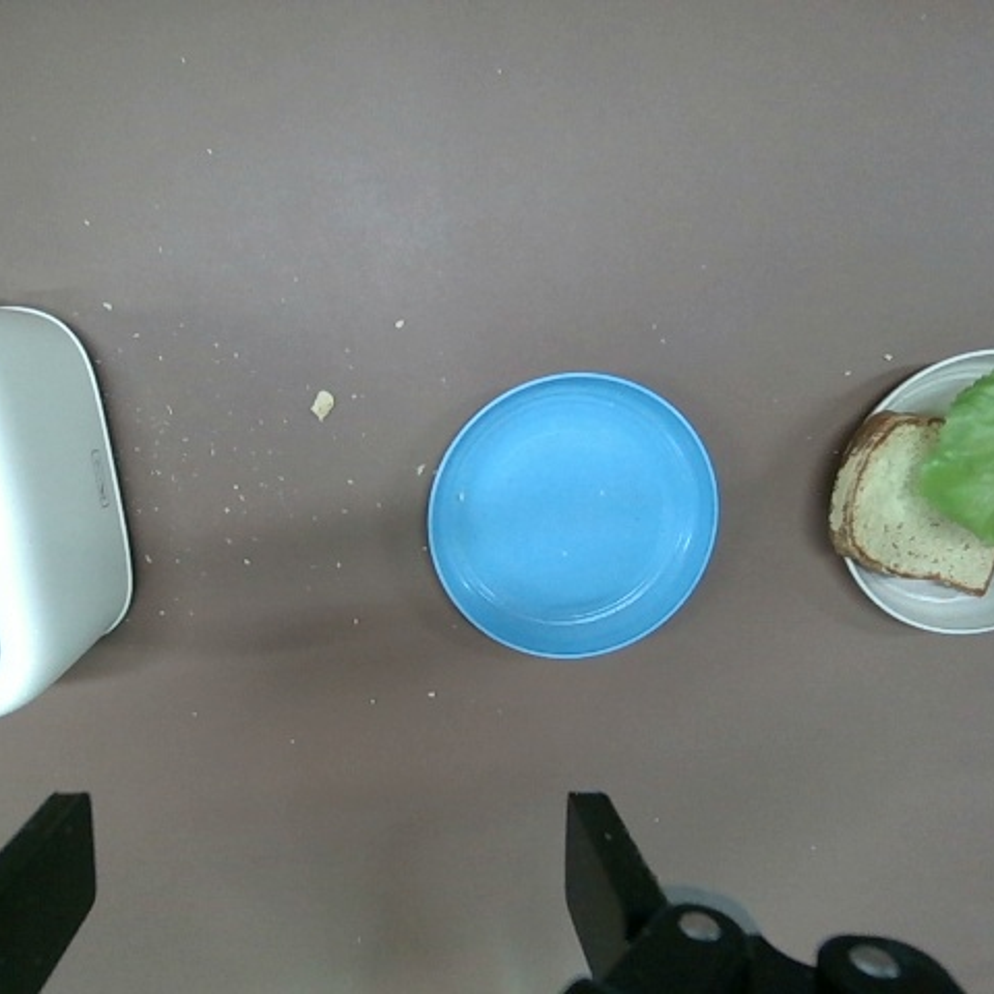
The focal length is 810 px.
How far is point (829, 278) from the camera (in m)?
0.539
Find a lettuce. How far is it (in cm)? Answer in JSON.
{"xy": [982, 466], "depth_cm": 50.3}
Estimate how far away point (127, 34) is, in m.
0.505
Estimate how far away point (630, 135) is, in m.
0.520
